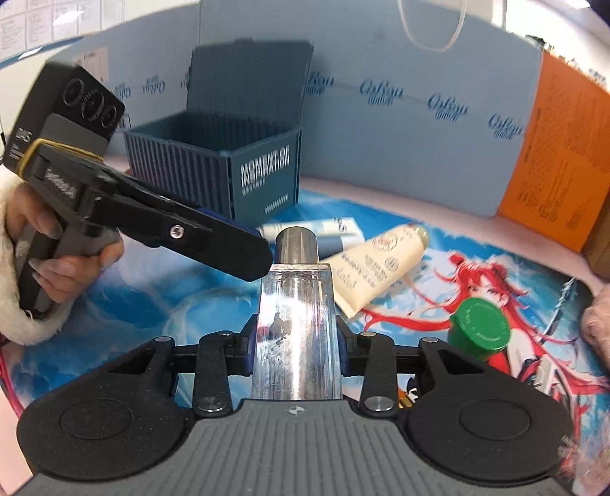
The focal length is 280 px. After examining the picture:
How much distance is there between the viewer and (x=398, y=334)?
206 mm

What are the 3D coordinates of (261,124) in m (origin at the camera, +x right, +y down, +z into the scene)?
(-0.039, -0.152, 0.311)

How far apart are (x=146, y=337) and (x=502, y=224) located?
479 millimetres

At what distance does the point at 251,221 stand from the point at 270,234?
28 millimetres

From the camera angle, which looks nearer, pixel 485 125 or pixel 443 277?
pixel 443 277

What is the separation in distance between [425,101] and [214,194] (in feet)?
0.91

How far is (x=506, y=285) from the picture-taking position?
250 mm

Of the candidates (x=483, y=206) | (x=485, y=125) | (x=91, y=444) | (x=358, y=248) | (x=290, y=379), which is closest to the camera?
(x=91, y=444)

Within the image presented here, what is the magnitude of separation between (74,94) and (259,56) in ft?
0.76

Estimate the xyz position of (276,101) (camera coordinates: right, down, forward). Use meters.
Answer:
(-0.020, -0.171, 0.288)

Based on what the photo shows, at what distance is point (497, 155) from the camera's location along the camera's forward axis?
299 mm

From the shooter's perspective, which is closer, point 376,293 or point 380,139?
point 376,293

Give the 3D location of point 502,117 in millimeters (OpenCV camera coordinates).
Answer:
(272, -177, 266)

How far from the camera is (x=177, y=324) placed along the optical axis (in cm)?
20.2

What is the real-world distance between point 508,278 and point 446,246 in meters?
0.09

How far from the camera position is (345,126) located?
0.35 meters

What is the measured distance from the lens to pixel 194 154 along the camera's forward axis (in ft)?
0.78

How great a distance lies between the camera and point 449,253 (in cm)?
28.7

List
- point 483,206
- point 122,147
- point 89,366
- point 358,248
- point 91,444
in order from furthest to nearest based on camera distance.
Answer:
1. point 122,147
2. point 483,206
3. point 358,248
4. point 89,366
5. point 91,444

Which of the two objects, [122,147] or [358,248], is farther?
[122,147]

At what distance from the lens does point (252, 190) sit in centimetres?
26.8

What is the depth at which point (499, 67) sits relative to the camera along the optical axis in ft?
0.74

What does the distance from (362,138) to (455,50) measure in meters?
0.18
